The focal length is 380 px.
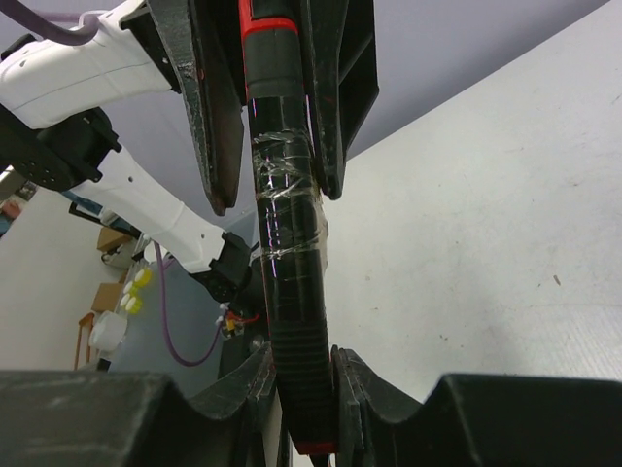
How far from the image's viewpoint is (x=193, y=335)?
2.355 ft

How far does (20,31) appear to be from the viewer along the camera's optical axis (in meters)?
0.60

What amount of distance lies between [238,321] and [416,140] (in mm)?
423

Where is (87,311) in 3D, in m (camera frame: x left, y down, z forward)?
(1.612, 0.580, 2.765)

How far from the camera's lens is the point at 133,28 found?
0.26 m

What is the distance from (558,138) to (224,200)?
0.49 m

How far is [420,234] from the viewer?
1.695 feet

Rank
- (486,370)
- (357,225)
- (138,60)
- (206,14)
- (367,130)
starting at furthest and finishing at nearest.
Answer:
(367,130) → (357,225) → (486,370) → (138,60) → (206,14)

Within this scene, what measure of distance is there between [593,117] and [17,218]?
323.3 centimetres

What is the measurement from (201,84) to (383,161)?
56.7cm

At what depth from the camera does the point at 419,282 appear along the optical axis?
1.562ft

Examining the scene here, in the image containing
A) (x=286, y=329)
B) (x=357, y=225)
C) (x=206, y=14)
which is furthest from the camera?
(x=357, y=225)

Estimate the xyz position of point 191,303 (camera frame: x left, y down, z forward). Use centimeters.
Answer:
(24.1, 14.6, 78.6)

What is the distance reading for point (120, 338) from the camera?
89.2cm

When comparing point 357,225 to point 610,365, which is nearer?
point 610,365

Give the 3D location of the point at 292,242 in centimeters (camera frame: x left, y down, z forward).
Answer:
(0.4, 0.3, 10.1)

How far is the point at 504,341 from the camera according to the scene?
377 mm

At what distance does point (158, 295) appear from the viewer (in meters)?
0.90

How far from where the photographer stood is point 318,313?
4.06 inches

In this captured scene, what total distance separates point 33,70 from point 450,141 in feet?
1.70

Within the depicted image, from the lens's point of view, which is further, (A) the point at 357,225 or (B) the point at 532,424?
(A) the point at 357,225

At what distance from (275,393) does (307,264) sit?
3.5cm
